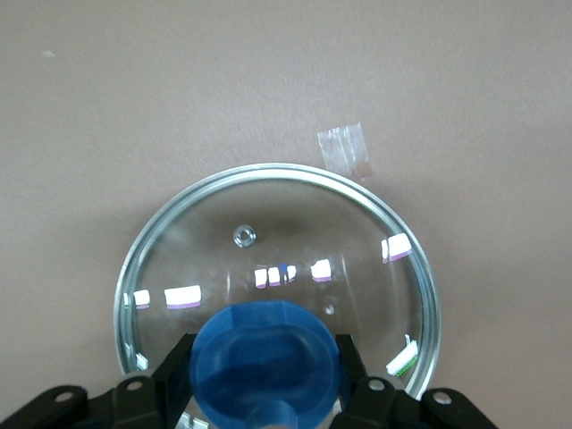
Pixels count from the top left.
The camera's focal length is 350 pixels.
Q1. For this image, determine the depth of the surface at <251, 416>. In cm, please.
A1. 12.9cm.

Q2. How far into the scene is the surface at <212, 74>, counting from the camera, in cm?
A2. 17.7cm.

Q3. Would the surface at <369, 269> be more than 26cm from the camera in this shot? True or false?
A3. False.

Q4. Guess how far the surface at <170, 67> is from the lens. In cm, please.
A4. 17.6cm.

